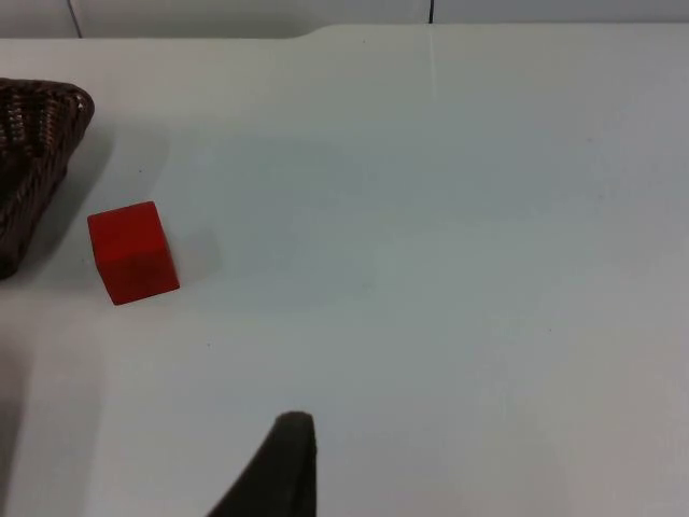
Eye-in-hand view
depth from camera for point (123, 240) Approximately 46.1cm.
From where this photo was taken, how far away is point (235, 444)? Approximately 41.4cm.
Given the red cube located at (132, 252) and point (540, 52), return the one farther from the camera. Point (540, 52).
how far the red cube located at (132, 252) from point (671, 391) Approximately 37.2cm.
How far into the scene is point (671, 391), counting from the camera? Approximately 43.3cm.
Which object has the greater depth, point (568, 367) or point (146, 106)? Point (146, 106).
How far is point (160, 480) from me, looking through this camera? Approximately 40.0cm.
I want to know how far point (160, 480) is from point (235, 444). Approximately 4.8cm.
